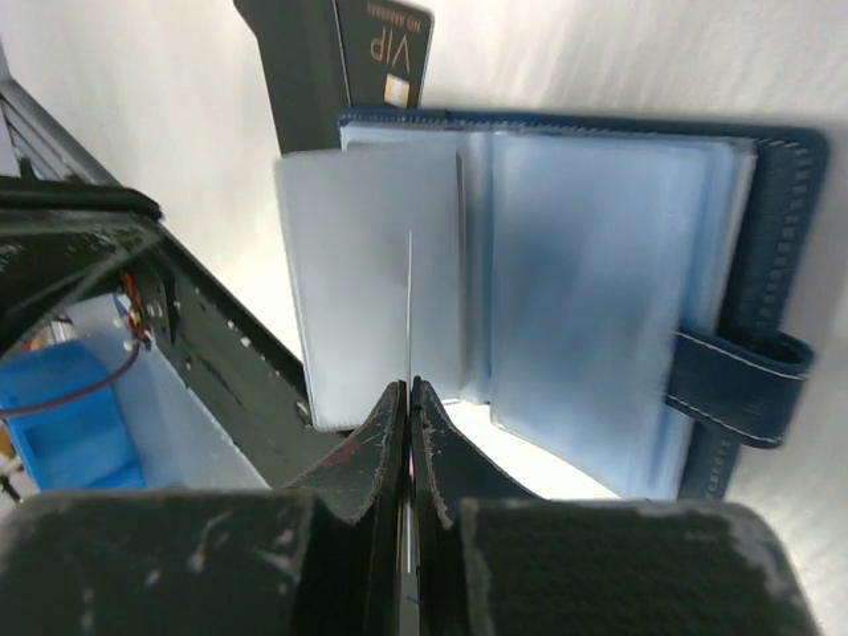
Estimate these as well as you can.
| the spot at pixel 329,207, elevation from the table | 0.04 metres |
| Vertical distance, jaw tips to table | 0.05 metres |
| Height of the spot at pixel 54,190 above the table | 0.10 metres |
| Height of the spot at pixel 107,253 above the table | 0.09 metres |
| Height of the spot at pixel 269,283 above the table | 0.00 metres |
